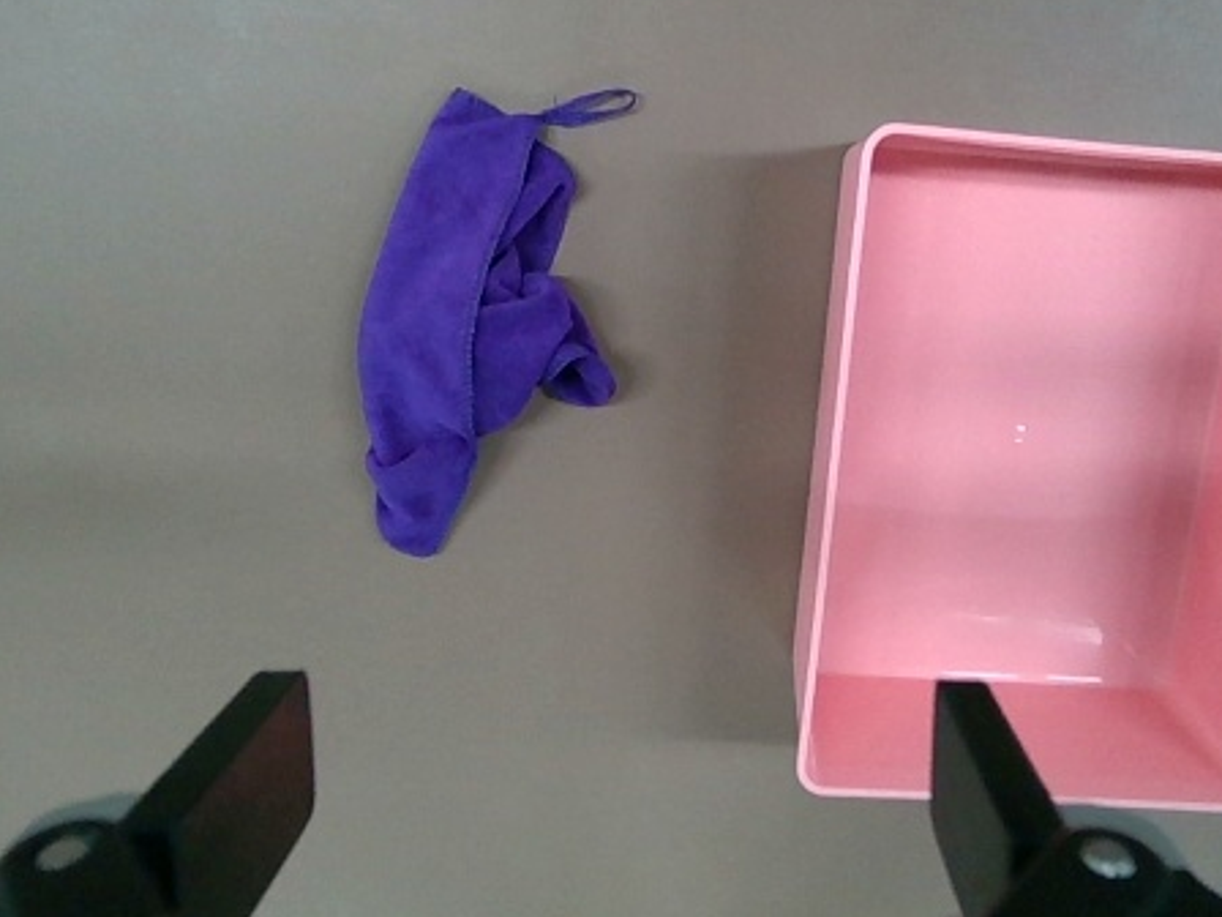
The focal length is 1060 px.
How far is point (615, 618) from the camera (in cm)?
59.7
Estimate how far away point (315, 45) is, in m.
0.534
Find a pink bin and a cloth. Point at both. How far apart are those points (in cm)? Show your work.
Pink bin: pixel (1092, 364), depth ≈ 57.4 cm
Cloth: pixel (473, 326), depth ≈ 52.0 cm
Offset across the image ≈ 32.6 cm
Depth offset = 57.4 - 52.0 = 5.4 cm
Total distance = √(offset across the image² + depth offset²) = √(32.6² + 5.4²) = 33.0 cm
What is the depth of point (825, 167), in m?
0.554
